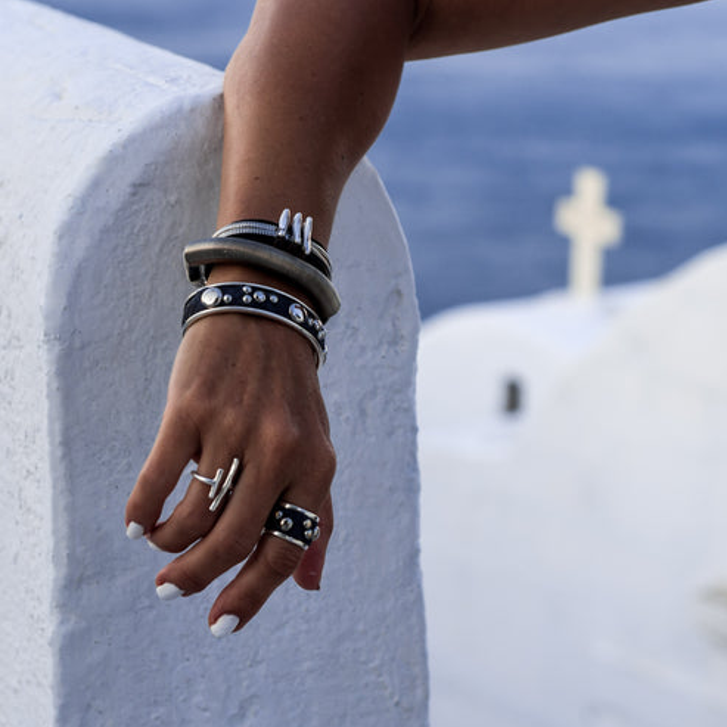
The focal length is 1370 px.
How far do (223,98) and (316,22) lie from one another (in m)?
0.09

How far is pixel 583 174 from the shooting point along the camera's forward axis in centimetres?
822

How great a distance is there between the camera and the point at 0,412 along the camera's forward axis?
1038mm

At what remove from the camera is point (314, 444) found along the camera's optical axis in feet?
2.83

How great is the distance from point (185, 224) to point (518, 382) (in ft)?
20.7

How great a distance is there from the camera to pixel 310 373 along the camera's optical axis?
2.92 ft

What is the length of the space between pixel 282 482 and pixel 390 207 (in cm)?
35

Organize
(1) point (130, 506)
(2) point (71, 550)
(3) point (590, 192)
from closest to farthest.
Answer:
1. (1) point (130, 506)
2. (2) point (71, 550)
3. (3) point (590, 192)

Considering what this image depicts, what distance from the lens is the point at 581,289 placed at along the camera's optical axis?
323 inches

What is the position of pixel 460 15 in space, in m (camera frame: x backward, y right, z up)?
(-1.10, 0.08, 0.28)

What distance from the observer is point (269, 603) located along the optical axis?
44.2 inches

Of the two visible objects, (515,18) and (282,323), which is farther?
(515,18)

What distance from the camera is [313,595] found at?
1.15 m

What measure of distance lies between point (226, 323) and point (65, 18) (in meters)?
0.47

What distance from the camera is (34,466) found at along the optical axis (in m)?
1.01

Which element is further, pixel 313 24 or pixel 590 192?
pixel 590 192

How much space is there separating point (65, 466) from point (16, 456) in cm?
6

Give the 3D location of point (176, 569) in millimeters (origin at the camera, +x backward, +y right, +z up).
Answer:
(-846, -115, -127)

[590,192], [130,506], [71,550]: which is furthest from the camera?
[590,192]

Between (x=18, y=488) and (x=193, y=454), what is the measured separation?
239 mm

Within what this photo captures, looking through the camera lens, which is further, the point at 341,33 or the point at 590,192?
the point at 590,192

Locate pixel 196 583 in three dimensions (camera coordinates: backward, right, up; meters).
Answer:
(-0.85, -0.10, -0.14)

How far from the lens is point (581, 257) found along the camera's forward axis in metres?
8.34
